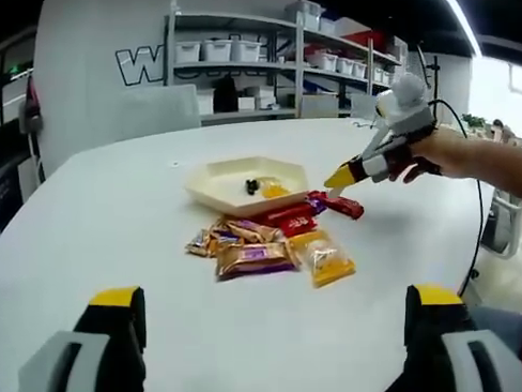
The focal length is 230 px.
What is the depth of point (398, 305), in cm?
17.5
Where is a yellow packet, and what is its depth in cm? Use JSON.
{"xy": [328, 264], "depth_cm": 22.3}
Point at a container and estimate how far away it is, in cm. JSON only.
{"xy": [217, 49], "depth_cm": 193.0}
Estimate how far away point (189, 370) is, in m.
0.121
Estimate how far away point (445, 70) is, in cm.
348.2
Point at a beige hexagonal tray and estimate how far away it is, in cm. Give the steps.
Pixel: (215, 184)
Opposite edges: (191, 195), (306, 178)
Span in pixels = √((306 - 191)² + (195 - 178)²) = 116 px
Actual span ≈ 20.2 cm
Distance = focal length · actual span / span in pixels = 230 · 20.2 / 116 = 40.1 cm
